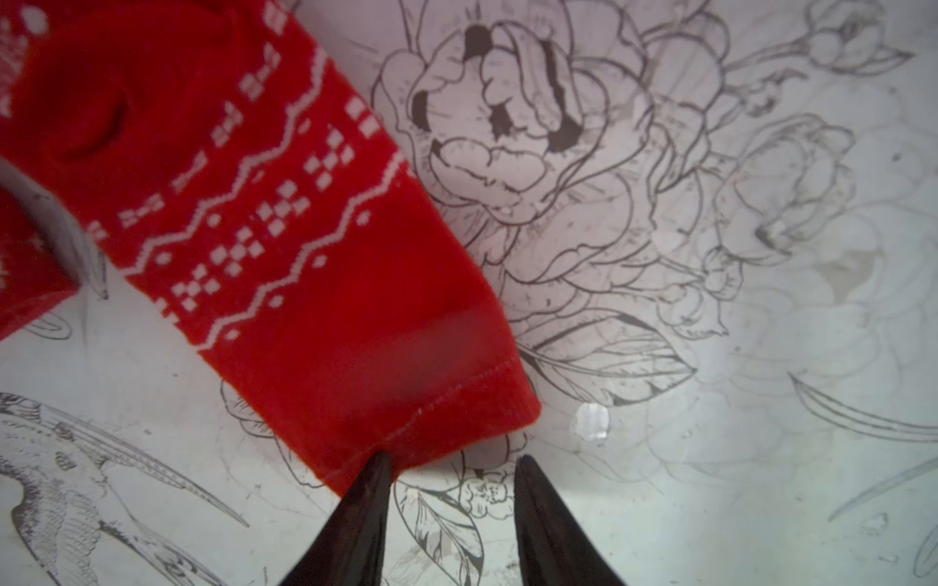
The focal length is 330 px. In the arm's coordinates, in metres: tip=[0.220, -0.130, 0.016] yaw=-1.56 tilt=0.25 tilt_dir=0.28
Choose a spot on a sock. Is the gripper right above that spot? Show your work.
Sock: pixel (187, 120)
Where the gripper would land: (455, 450)
Error right in the image ≈ -0.063 m
Error up in the image ≈ 0.090 m
Image right, in the arm's axes = (cos(yaw), sin(yaw)) = (cos(-1.56), sin(-1.56)) = (0.011, -1.000)
Image up, in the arm's axes = (-sin(yaw), cos(yaw)) = (1.000, 0.011)
Move = error right × image right + error up × image up = -0.063 × (0.011, -1.000) + 0.090 × (1.000, 0.011) = (0.089, 0.064) m
Target = tip + move = (0.220, -0.130) + (0.089, 0.064) = (0.309, -0.066) m
Length of the move = √(0.089² + 0.064²) = 0.110 m
Lined up (within 0.02 m)? 0.110 ≥ 0.02, so no
